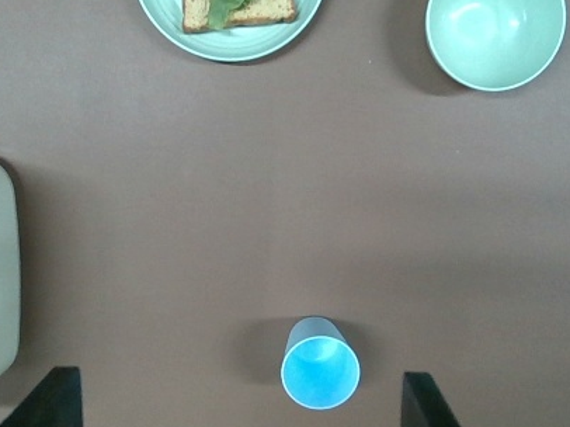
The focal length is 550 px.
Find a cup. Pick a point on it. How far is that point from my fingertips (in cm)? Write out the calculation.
Where the fingertips would meet: at (242, 401), depth ≈ 16.4 cm
Cup: at (320, 365), depth ≈ 58.3 cm
Forward = object depth − fingertip depth = 58.3 − 16.4 = 41.9 cm
Right of the fingertips ≈ 5.8 cm
Down from the fingertips ≈ 12.0 cm
Straight-line distance = √(forward² + right² + down²) = √(41.9² + 5.8² + 12.0²) = 44.0 cm
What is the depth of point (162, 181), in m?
0.591
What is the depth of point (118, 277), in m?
0.605
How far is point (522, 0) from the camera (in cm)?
54.2
